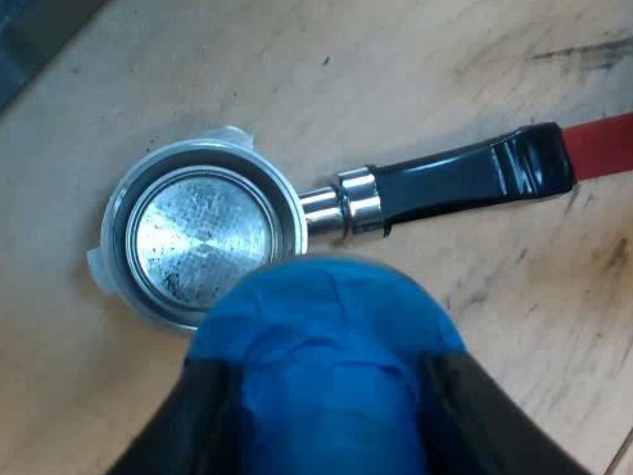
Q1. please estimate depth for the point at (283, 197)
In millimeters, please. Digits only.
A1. 234

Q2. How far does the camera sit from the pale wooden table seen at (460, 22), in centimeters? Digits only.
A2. 30.4

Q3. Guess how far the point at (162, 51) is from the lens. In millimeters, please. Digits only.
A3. 273

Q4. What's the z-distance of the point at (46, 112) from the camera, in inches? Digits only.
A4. 10.2

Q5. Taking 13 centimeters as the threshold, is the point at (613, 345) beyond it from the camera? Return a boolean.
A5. True

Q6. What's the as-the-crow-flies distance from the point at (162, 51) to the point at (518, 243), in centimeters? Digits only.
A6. 14.8

